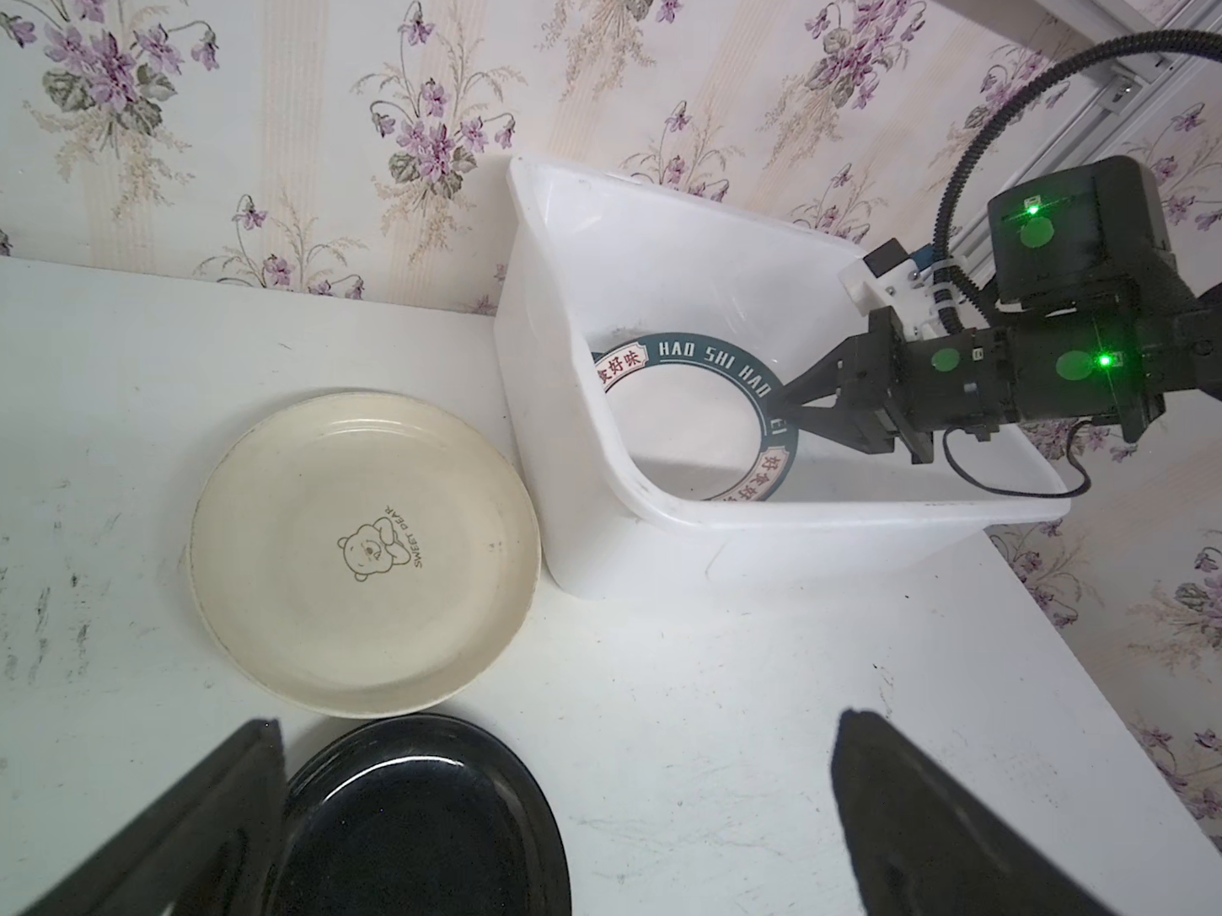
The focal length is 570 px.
(1) need width of the cloud-marked plate near (364,554)
Solution: about 19.5 centimetres
(2) How far does the camera sit from the cloud-marked plate near (364,554)?
Solution: about 35.0 centimetres
(3) In three-dimensional space, how far apart are the cloud-marked plate near (364,554) and the black plate near (420,828)?
Solution: about 14.2 centimetres
